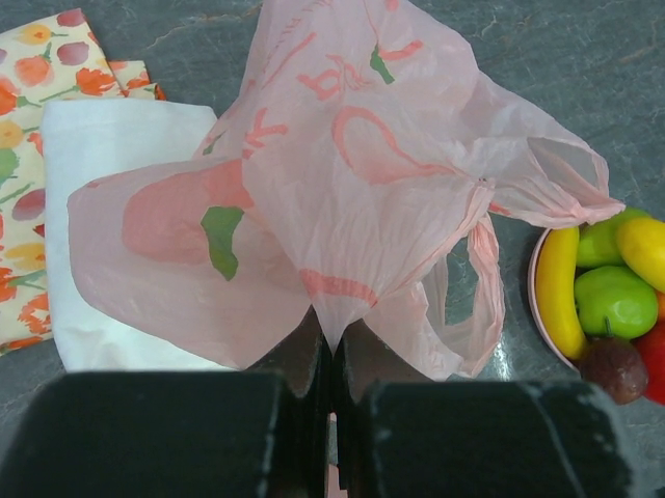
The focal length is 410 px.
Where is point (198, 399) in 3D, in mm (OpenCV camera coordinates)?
(-11, 12, 32)

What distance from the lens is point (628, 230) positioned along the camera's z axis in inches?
15.34

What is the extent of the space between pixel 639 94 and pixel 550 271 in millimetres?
339

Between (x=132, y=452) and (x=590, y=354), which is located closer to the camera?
(x=132, y=452)

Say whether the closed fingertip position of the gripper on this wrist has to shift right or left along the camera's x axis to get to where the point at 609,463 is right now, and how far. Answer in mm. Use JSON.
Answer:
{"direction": "right", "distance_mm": 21}

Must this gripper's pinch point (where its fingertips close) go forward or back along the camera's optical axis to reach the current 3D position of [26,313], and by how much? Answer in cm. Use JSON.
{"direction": "forward", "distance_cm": 17.0}

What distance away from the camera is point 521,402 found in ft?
0.10

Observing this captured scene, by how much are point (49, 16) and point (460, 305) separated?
0.51 m

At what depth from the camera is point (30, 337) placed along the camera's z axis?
32.3cm

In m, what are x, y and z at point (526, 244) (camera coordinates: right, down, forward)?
(0.219, -0.007, 0.472)

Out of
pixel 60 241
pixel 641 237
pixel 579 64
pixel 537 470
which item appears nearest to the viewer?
pixel 537 470

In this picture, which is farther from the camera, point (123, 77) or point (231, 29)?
point (231, 29)

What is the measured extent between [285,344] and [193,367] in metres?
0.29

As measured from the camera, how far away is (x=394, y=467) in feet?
0.10

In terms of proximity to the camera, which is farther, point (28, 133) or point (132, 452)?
point (28, 133)

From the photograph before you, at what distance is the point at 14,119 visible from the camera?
13.52 inches

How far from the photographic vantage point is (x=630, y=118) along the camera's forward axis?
1.810 feet

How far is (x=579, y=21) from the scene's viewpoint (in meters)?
0.56

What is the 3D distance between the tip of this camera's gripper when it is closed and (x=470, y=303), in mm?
327

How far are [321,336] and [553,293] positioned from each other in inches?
15.54

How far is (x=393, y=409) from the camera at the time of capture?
1.27 inches

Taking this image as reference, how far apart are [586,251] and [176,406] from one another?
503 mm

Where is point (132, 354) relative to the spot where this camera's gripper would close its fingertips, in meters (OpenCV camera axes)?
(-0.170, 0.068, 0.187)

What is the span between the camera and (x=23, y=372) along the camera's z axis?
13.18 inches

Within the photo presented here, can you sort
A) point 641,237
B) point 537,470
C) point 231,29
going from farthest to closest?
1. point 231,29
2. point 641,237
3. point 537,470

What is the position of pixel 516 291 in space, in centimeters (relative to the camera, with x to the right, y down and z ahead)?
(20.1, 4.6, 45.7)

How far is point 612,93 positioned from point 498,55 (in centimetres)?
17.9
